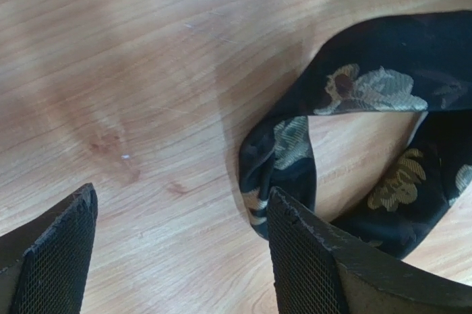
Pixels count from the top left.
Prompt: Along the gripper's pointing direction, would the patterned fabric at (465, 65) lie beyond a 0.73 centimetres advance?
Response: Yes

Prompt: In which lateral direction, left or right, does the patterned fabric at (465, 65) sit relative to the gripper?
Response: I'd say right.

